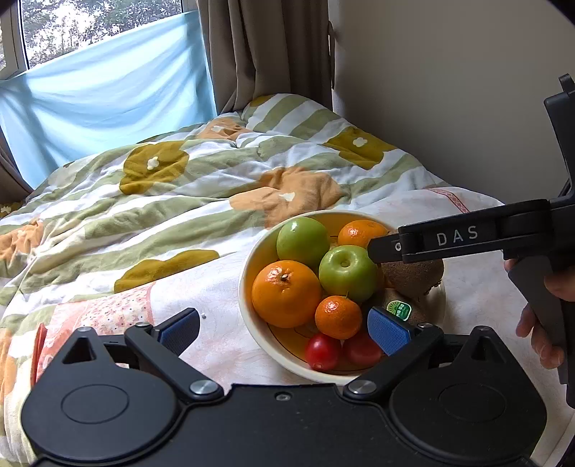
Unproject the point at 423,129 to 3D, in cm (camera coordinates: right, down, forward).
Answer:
(54.0, -46.1, 85.8)

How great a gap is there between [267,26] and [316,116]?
47.7 cm

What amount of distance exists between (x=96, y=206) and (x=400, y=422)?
89.3 cm

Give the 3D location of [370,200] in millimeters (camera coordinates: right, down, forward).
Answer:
(219, -123, 639)

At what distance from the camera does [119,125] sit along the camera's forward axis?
1.05m

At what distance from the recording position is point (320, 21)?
0.93 metres

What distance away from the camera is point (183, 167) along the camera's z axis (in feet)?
2.38

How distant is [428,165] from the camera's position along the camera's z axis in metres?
0.91

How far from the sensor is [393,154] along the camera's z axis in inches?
28.63

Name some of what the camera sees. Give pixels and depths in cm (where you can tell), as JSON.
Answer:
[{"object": "green sticker", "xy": [399, 309]}, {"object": "kiwi", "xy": [413, 278], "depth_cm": 20.0}, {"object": "bowl", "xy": [247, 287], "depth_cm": 24.0}, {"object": "mandarin", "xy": [337, 316], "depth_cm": 19.2}]

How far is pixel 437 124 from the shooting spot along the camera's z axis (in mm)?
783

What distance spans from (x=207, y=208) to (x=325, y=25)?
3.604 ft

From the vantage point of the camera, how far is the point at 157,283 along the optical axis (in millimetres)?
303

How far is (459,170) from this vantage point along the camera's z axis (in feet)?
2.57

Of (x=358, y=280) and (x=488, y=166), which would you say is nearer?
(x=358, y=280)

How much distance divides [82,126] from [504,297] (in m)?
1.60

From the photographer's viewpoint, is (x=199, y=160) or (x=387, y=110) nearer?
(x=199, y=160)

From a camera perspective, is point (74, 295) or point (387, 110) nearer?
point (74, 295)
